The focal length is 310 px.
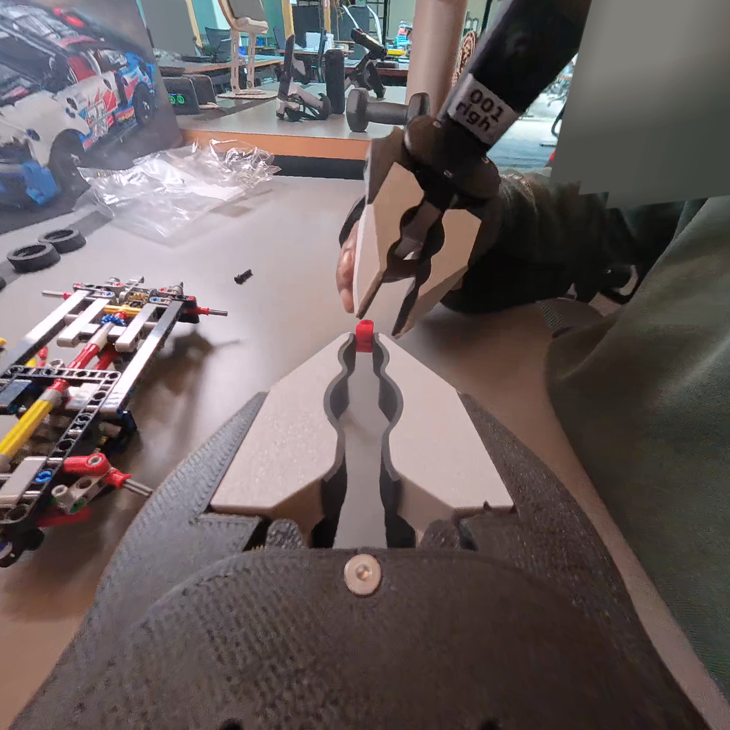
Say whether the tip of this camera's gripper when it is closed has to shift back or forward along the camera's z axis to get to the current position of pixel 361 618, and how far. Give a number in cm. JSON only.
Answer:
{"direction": "back", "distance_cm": 10.7}

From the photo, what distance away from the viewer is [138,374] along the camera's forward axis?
7.42 inches

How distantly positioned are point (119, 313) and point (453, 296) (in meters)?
0.287

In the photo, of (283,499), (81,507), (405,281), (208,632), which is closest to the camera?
(208,632)

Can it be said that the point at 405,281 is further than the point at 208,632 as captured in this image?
Yes

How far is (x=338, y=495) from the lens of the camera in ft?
0.254

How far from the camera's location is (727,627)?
0.412 ft

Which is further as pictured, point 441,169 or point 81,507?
point 441,169

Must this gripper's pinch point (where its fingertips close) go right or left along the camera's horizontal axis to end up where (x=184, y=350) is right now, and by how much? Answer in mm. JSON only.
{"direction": "left", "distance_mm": 157}

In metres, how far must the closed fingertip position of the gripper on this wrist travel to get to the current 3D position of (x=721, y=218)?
0.216

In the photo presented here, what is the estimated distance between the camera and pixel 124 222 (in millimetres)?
444

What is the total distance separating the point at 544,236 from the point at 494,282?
0.062m

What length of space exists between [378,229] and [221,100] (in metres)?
1.090

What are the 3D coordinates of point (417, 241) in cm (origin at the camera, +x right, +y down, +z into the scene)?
(4.0, -9.4, 23.2)

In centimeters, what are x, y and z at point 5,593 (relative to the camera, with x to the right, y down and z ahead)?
(-17.3, 11.0, 14.7)

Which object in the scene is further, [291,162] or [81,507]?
[291,162]

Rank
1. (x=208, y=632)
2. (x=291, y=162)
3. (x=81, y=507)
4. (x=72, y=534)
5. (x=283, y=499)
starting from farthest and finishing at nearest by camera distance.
1. (x=291, y=162)
2. (x=72, y=534)
3. (x=81, y=507)
4. (x=283, y=499)
5. (x=208, y=632)

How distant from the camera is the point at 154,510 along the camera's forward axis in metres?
0.063

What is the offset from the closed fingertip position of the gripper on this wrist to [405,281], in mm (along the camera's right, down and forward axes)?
(46, -81, 199)

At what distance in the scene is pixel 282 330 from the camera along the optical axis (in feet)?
0.943

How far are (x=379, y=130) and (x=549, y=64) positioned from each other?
1.929ft

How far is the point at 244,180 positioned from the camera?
0.495m

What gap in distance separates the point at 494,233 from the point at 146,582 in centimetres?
22.7

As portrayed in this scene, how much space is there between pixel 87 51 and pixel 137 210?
224 mm

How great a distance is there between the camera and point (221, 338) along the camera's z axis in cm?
27.8

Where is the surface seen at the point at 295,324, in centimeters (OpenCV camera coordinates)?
(-6.7, -3.9, 29.5)

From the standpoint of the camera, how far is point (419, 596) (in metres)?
0.048
